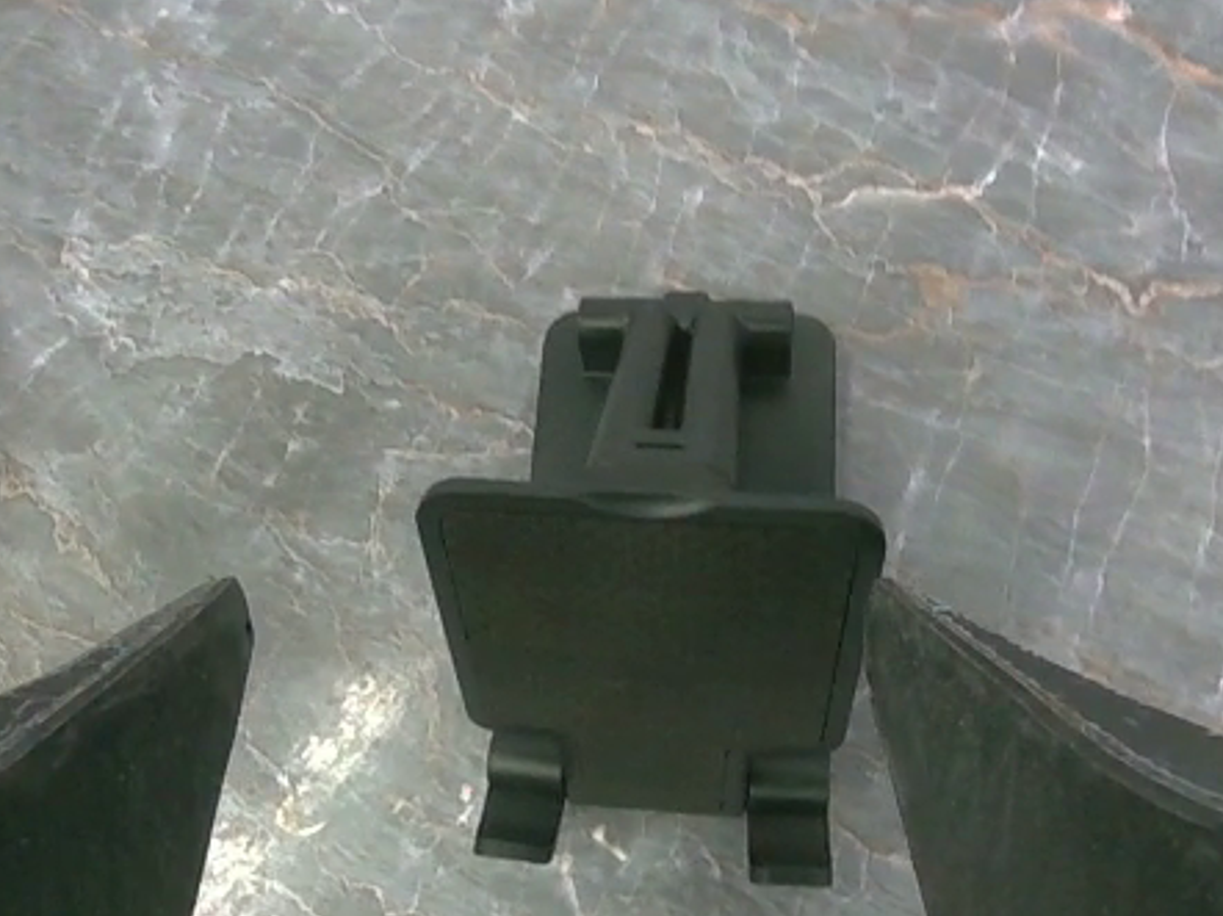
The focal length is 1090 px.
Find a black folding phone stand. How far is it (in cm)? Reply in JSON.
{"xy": [651, 601], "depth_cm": 16.8}
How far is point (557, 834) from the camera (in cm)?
21.6
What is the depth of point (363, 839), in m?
0.244
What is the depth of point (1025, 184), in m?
0.270
